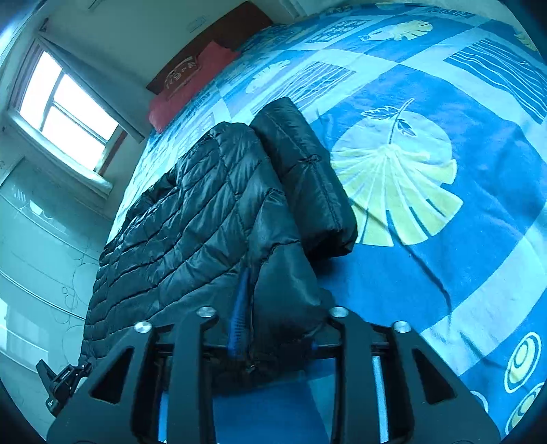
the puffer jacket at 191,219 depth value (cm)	18.8
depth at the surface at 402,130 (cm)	14.2
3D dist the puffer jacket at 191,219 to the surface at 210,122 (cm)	40.0
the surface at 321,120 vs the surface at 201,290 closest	surface at 201,290
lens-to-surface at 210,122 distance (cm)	48.4
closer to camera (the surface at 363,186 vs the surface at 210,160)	surface at 363,186
